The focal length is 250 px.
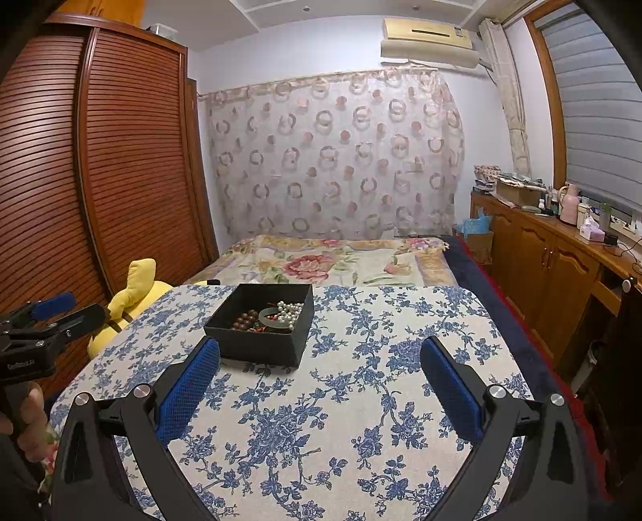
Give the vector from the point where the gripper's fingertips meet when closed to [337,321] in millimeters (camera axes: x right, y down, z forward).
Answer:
(27, 45, 263)

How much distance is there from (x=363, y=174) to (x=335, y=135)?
1.391ft

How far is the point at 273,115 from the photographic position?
1.86 metres

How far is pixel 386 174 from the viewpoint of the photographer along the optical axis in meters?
1.97

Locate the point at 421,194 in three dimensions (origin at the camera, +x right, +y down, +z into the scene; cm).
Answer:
(88.8, -66.8, 197.0)

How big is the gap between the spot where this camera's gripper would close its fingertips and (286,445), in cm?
16.1

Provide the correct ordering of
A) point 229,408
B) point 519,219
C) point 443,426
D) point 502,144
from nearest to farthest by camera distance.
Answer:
point 443,426 < point 229,408 < point 519,219 < point 502,144

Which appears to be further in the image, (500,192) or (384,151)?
(384,151)

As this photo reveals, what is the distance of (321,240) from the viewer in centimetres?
158.1

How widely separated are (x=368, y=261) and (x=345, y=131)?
128.3 centimetres

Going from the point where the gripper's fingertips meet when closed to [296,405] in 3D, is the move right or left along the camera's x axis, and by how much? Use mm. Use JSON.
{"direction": "left", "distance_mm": 27}

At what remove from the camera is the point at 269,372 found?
0.982 feet

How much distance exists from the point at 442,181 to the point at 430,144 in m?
0.34

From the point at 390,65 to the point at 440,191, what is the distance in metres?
1.23

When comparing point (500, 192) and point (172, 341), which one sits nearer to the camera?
point (172, 341)

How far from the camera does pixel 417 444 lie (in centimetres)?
18.4

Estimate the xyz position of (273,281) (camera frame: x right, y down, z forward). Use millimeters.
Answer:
(-217, 52, 1149)

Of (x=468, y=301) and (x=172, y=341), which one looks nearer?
(x=172, y=341)

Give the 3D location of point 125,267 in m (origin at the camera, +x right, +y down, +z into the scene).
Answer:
(-0.815, -0.014, 0.800)

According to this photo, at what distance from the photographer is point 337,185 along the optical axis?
6.803ft

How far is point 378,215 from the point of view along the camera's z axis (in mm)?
2132

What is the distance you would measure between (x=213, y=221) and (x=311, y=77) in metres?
1.70

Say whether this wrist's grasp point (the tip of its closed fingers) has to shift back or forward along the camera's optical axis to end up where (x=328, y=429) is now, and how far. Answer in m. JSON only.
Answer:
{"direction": "forward", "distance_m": 0.087}

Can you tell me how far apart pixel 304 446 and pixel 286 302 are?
24.4cm

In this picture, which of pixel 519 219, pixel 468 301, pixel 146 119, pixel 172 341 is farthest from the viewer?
pixel 519 219

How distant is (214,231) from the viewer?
240.8cm

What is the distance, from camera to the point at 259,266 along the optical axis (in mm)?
1292
